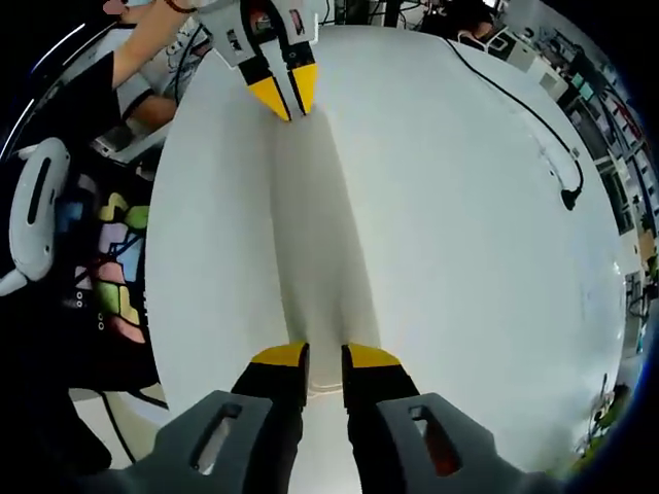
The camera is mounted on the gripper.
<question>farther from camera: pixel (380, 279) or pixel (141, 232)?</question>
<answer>pixel (141, 232)</answer>
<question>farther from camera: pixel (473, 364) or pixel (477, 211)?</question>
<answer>pixel (477, 211)</answer>
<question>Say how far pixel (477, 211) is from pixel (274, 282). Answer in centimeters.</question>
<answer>~20.1 cm</answer>
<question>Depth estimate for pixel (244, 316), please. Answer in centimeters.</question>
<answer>~15.7 cm</answer>
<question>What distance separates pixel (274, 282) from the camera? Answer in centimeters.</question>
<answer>~16.4 cm</answer>
